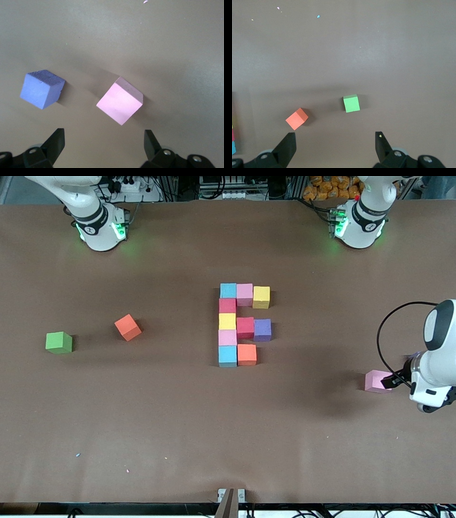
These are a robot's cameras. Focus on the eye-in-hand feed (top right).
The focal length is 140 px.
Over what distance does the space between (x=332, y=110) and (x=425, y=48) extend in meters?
0.49

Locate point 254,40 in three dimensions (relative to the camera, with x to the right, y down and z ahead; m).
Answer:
(-0.403, -0.196, 0.596)

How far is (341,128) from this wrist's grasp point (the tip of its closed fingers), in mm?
498

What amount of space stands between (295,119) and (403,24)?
2.012 ft

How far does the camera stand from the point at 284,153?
120 millimetres

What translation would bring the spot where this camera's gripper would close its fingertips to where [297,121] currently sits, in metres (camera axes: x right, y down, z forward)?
(-0.192, 0.097, 0.412)

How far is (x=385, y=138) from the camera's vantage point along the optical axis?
0.14 meters

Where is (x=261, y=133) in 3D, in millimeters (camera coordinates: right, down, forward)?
(-403, 238, 649)

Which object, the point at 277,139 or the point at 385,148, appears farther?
the point at 277,139

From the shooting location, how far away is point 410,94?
611mm

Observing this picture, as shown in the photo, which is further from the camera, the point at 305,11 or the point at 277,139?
the point at 277,139

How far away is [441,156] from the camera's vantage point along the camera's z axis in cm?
64.5

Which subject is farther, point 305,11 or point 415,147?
point 415,147

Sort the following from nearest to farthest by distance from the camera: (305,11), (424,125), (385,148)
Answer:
1. (385,148)
2. (305,11)
3. (424,125)

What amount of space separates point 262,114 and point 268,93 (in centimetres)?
10.9

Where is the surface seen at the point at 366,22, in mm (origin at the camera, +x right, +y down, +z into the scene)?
(93, -267, 577)

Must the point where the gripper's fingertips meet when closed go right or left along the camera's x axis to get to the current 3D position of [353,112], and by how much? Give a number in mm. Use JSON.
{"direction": "right", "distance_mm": 50}

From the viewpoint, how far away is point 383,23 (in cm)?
57.6

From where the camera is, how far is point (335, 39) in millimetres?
589

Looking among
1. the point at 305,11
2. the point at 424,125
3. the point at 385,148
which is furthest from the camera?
the point at 424,125

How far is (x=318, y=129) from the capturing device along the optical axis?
0.64 metres

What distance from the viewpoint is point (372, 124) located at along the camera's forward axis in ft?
2.07

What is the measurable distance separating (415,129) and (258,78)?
76.6 cm

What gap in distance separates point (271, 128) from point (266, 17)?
501 mm

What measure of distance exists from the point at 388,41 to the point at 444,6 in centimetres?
26.9

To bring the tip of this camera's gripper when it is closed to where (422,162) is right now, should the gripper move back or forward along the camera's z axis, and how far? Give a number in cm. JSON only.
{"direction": "back", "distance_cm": 7.1}

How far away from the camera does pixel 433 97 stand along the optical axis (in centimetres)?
61.1
